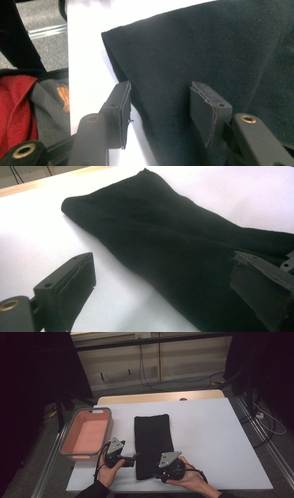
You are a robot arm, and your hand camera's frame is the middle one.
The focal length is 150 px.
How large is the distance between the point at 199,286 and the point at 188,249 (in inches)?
1.86

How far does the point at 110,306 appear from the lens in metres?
0.150

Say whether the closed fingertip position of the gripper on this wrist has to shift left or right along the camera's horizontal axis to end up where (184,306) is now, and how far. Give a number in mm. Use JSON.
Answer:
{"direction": "right", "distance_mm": 25}

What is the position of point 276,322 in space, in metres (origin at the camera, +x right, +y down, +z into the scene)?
(0.055, 0.032, 0.064)

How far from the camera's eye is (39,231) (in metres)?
0.225

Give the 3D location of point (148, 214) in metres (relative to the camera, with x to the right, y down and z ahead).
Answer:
(0.001, -0.053, 0.234)

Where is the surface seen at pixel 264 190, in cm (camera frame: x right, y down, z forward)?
(24.2, -12.1, 30.9)

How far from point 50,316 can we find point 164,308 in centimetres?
10.9

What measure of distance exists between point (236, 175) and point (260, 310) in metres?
0.385

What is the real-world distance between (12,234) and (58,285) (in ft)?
0.746

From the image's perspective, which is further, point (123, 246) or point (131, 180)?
point (131, 180)

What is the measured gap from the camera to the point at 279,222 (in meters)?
0.239

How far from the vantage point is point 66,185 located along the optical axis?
32.6 centimetres

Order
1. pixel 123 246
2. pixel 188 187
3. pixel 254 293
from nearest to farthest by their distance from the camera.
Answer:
pixel 254 293 → pixel 123 246 → pixel 188 187

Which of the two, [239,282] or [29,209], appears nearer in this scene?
[239,282]

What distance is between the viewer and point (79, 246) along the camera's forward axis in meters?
0.205

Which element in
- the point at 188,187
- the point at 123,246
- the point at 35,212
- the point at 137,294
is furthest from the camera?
the point at 188,187

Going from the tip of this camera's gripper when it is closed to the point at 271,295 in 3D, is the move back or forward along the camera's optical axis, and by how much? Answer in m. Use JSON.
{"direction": "back", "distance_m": 0.047}

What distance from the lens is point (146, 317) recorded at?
5.62 inches

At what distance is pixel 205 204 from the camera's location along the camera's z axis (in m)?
0.273

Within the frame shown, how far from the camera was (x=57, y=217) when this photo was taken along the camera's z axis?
24.9cm

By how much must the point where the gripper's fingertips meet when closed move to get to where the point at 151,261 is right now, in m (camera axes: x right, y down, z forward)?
(-0.005, 0.007, 0.061)

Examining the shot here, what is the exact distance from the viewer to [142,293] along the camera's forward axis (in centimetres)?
15.9

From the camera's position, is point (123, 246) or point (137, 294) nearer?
point (137, 294)

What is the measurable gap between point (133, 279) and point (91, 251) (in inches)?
2.84

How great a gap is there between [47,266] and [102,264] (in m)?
0.067

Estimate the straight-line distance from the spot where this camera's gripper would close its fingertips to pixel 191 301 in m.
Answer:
0.059
